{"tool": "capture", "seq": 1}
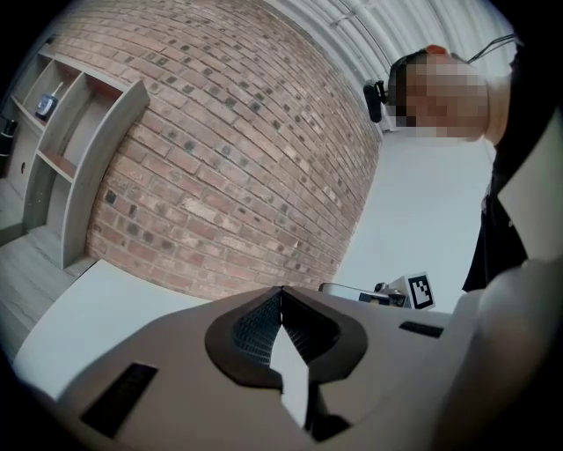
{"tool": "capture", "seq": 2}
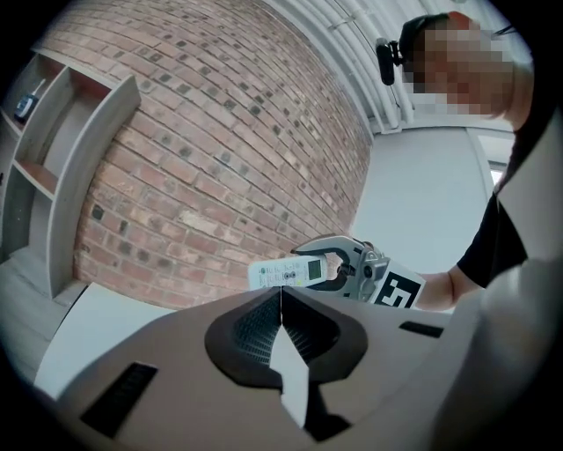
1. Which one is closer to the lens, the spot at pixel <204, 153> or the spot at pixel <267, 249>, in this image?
spot at pixel <204, 153>
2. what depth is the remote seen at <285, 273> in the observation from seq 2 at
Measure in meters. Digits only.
0.182
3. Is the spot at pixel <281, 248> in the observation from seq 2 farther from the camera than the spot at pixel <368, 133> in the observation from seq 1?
no
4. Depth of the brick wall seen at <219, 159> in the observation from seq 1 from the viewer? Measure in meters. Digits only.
0.431
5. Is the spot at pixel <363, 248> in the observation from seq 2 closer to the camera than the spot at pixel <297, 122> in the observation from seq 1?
yes
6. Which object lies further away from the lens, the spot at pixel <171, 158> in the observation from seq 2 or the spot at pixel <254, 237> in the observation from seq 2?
spot at pixel <254, 237> in the observation from seq 2
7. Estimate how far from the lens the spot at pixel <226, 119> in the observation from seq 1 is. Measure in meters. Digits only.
0.406
